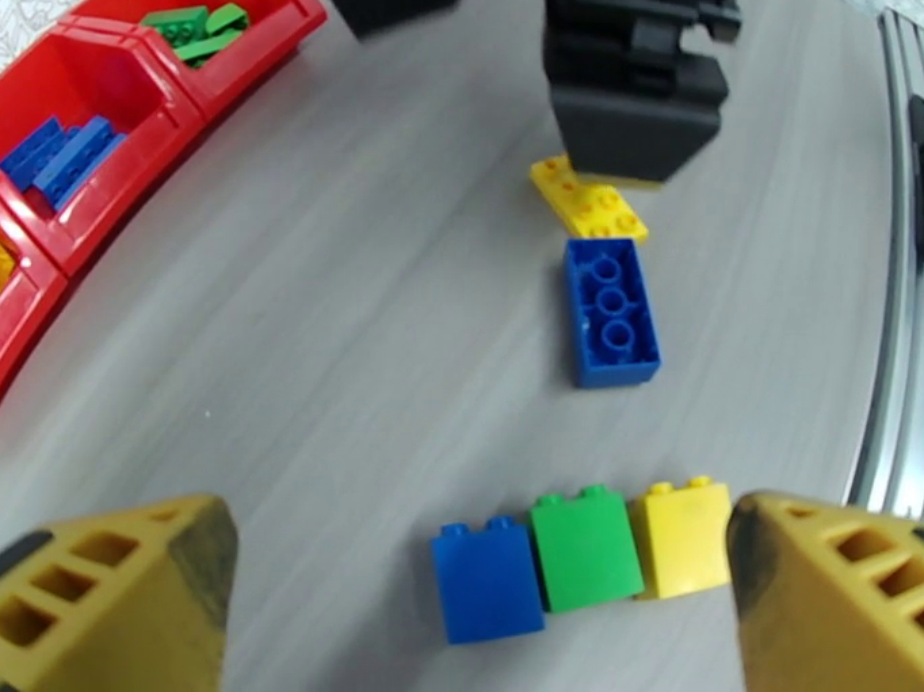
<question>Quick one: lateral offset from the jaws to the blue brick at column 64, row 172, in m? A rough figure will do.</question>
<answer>0.25 m to the left</answer>
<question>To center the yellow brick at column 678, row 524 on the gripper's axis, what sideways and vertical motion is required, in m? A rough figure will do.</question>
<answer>0.07 m to the right, 0.07 m down</answer>
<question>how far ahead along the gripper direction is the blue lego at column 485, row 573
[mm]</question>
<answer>around 42 mm</answer>
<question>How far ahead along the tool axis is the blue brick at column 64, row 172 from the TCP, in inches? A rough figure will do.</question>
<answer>around 8 in</answer>
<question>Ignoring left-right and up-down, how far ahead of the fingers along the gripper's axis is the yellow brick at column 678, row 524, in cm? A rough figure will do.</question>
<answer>around 5 cm</answer>
